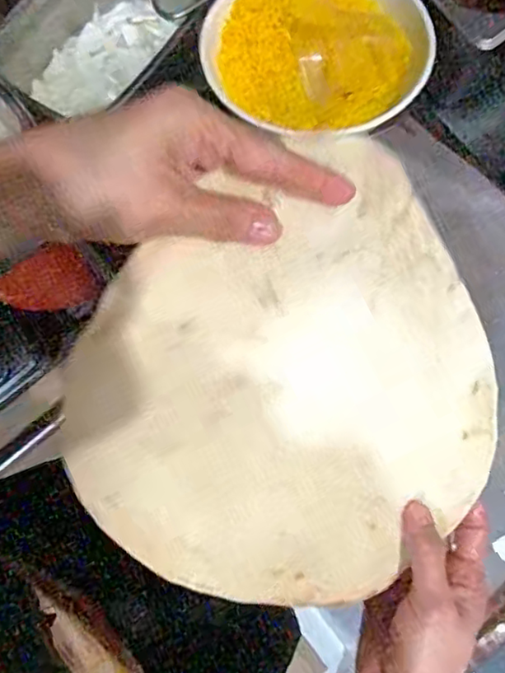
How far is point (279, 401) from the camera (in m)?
0.309
